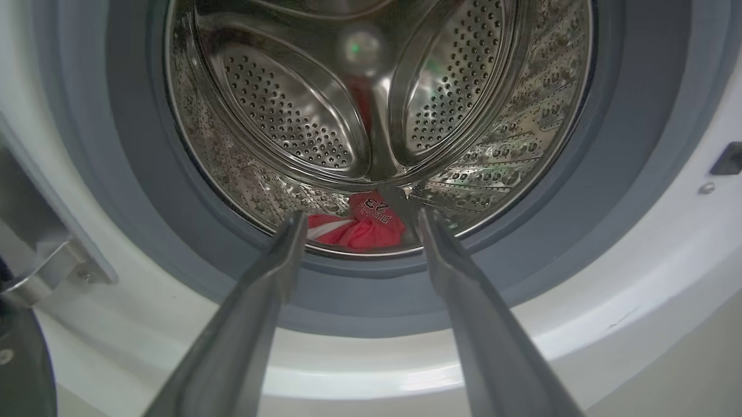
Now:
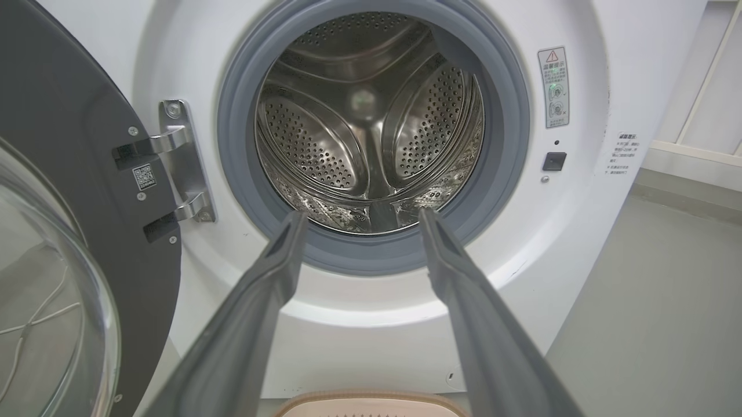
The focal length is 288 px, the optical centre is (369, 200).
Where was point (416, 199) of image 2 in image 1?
[432, 181]
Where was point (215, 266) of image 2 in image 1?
[132, 345]
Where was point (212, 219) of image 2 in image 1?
[104, 279]
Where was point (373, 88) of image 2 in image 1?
[375, 28]
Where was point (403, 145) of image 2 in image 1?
[416, 109]
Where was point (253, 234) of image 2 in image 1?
[187, 296]
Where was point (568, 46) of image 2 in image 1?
out of view
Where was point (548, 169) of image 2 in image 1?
[719, 172]
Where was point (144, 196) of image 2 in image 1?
out of view
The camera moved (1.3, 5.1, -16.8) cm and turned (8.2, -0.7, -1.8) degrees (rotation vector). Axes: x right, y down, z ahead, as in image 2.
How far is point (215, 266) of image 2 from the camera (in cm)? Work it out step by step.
In image 1: (132, 345)
Lens distortion: too large to triangulate
Depth ≈ 37.1 cm
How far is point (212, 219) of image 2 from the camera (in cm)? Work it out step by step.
In image 1: (104, 279)
Lens distortion: too large to triangulate
Depth ≈ 35.0 cm
